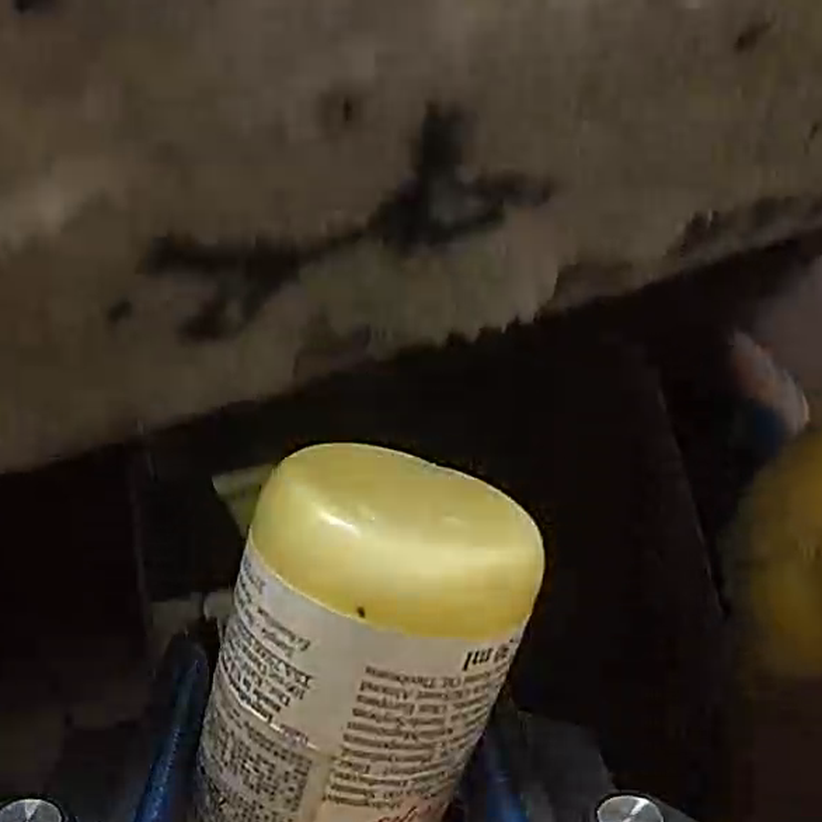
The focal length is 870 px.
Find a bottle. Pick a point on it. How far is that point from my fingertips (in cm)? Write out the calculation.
Where the fingertips would meet: at (332, 665), depth: about 13.1 cm
Bottle: at (387, 585), depth: about 7.9 cm
Ahead = object depth - fingertip depth = 7.9 - 13.1 = -5.2 cm
Right of the fingertips: about 0.5 cm
Down from the fingertips: about -2.1 cm
Total distance = sqrt(ahead^2 + right^2 + down^2) = sqrt((-5.2)^2 + 0.5^2 + (-2.1)^2) = 5.6 cm
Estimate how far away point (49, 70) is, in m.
0.114
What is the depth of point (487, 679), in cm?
8.6
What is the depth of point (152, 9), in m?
0.113
